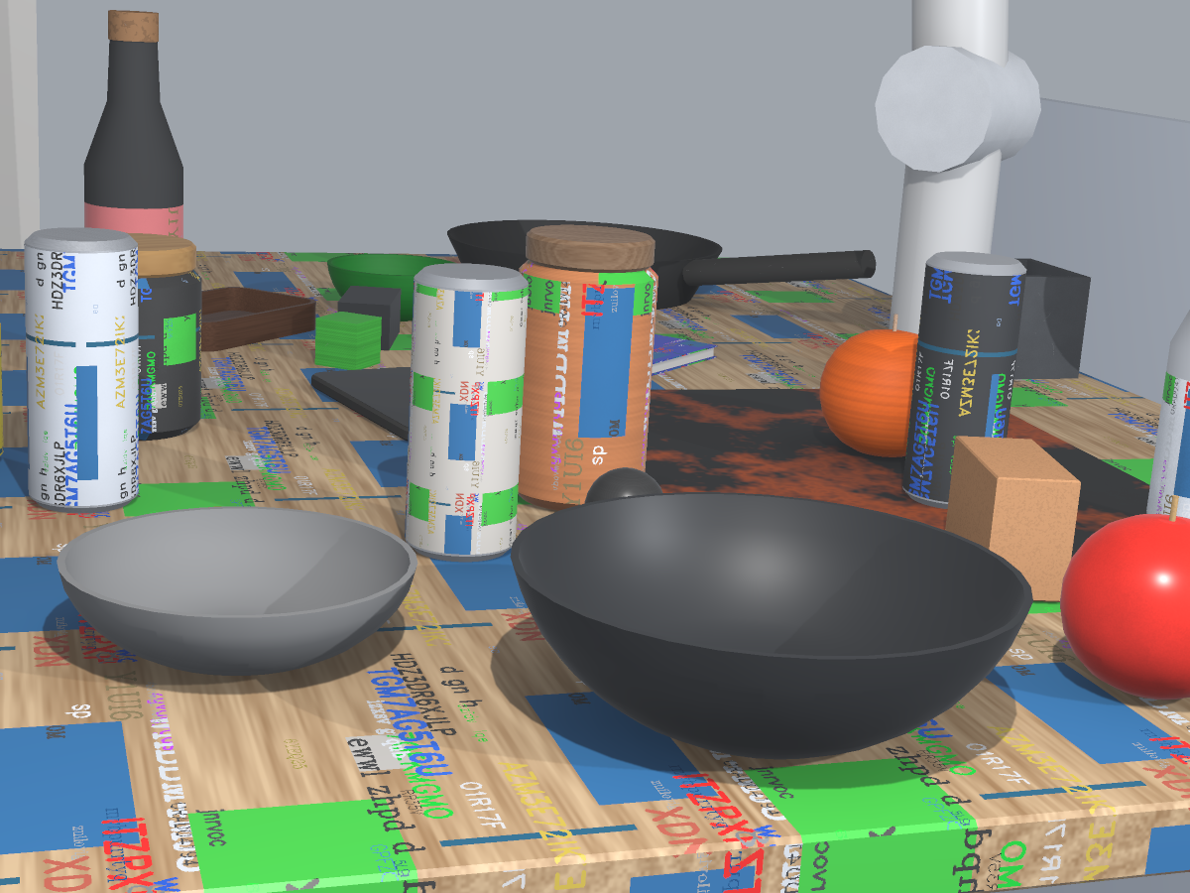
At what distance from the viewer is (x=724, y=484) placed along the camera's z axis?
1.019 metres

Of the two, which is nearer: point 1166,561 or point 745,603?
point 1166,561

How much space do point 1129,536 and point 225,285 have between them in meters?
0.974

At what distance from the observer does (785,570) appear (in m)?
0.778

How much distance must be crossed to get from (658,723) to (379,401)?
51.9 cm

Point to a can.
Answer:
(81, 368)

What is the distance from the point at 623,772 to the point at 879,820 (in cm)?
9.0

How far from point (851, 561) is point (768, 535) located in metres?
0.037

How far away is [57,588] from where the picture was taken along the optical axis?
0.796 meters

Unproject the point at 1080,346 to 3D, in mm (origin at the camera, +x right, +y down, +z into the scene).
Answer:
(359, -74, 1363)

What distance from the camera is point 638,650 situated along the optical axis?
617 millimetres

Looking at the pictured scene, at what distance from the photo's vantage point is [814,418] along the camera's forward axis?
1188 millimetres

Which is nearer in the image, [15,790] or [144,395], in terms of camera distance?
[15,790]

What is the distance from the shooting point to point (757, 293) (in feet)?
5.437

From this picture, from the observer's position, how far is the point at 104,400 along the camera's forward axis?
889 millimetres

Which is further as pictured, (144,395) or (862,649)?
(144,395)

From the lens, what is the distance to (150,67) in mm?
1120

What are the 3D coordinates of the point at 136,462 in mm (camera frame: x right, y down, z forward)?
(-228, 8, 918)
